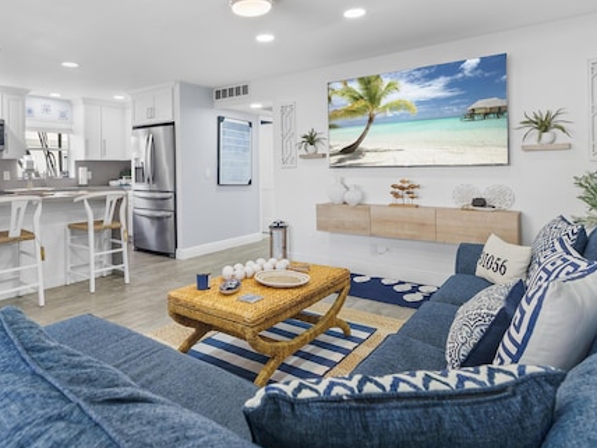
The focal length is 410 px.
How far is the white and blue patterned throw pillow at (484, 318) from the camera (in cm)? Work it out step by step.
Opposite edges: (522, 280), (448, 367)
Real size ≈ 35.5 cm
Size in the image = √((522 - 448)² + (367 - 280)²) = 114 px
Distance from the camera = focal length × real size / size in the image = 410 × 35.5 / 114 = 127.7 cm
